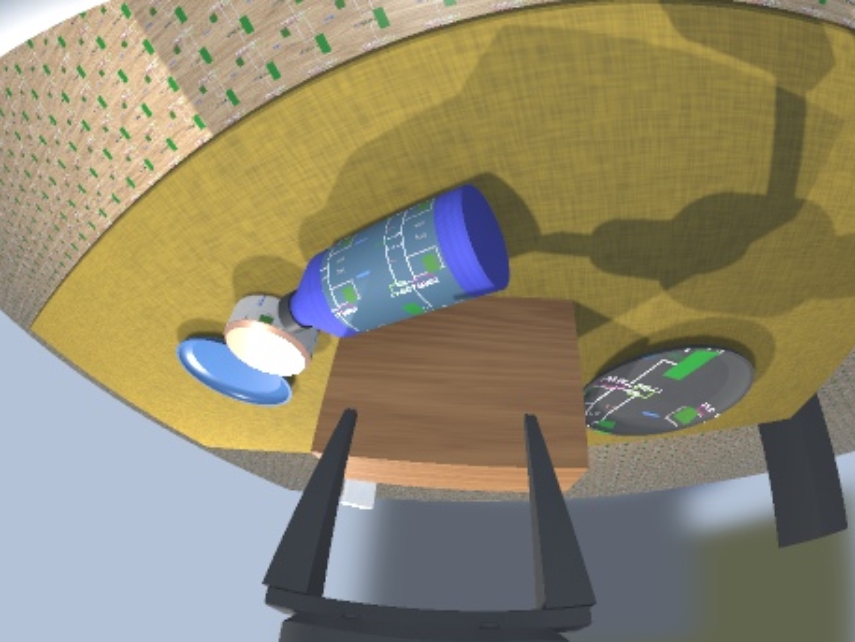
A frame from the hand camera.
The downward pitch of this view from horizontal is 37°.
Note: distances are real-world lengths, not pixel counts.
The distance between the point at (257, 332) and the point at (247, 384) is 20.5 centimetres.
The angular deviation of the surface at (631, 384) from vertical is 90°.
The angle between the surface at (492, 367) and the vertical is 0°.
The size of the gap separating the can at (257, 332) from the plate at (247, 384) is 1.8 centimetres.
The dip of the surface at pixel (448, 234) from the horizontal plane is 50°.
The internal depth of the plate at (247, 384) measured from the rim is 1.1 centimetres.
